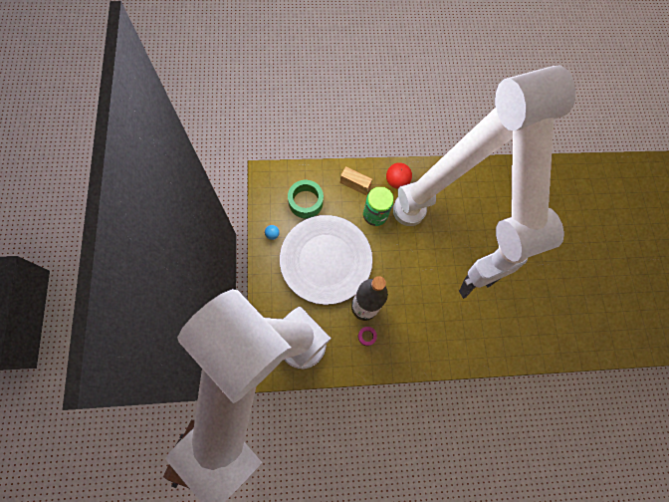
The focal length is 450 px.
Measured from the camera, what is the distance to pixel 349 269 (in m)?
1.308

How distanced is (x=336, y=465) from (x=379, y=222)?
106.2 centimetres

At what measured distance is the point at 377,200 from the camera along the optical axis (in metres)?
1.246

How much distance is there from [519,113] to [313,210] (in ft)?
2.461

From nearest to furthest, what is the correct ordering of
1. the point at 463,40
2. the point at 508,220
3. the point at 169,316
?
1. the point at 508,220
2. the point at 169,316
3. the point at 463,40

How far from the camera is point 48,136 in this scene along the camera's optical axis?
2181mm

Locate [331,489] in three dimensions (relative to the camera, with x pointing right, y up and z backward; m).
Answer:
(-0.013, -0.940, -1.773)

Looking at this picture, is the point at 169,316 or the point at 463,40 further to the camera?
the point at 463,40

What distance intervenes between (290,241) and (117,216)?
0.581 metres

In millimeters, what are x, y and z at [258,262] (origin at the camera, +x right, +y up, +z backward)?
(-219, -33, -1307)

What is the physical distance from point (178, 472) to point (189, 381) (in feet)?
1.858

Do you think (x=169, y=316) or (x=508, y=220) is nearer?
(x=508, y=220)

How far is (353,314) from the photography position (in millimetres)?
1267

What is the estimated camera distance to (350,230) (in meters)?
1.333

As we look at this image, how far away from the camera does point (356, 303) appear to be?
3.750ft

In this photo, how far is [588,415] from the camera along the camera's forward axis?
189.5 centimetres

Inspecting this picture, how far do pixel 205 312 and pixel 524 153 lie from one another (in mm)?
519

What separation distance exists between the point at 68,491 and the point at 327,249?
4.634ft

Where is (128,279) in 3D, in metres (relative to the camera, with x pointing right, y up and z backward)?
(-0.371, -0.051, -0.825)

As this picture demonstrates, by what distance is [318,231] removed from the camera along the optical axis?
133.5 cm

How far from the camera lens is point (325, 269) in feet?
4.281

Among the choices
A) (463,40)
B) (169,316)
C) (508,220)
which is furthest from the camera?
(463,40)
